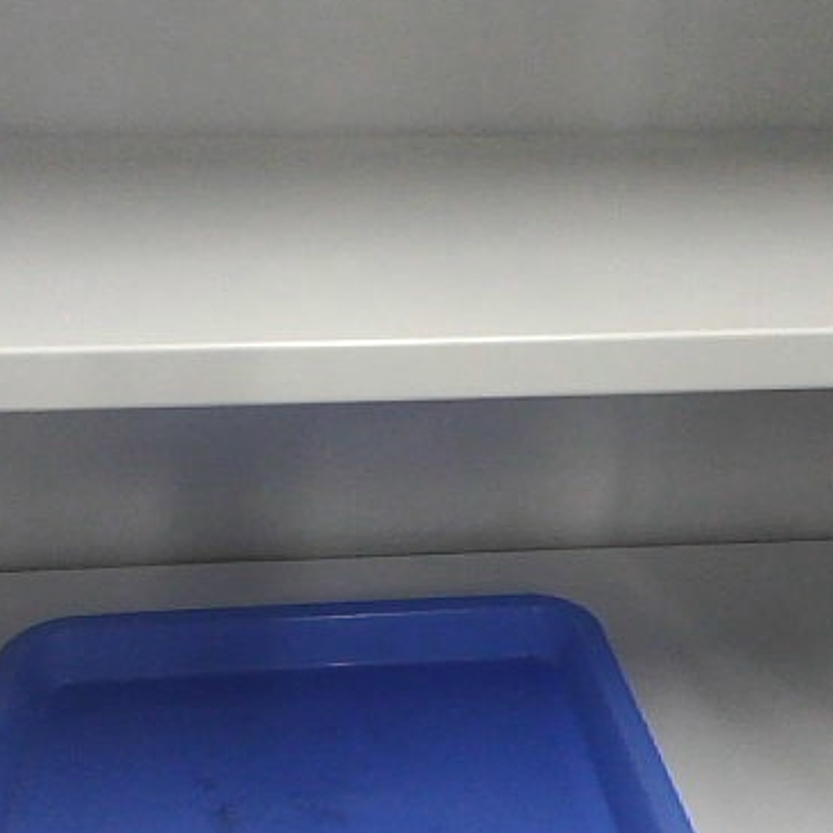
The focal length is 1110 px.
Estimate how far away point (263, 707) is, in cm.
60.7
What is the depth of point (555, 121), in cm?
65.8
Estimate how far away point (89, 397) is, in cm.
31.8
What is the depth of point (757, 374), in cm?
33.6
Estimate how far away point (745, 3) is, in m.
0.641
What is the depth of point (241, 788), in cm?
55.0
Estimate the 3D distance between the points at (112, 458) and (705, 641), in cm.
39.1
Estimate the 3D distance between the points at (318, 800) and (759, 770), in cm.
22.7
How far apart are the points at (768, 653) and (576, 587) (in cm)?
12.6
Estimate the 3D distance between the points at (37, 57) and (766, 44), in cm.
41.9
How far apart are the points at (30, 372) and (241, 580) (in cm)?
42.3
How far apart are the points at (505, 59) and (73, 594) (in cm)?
42.2
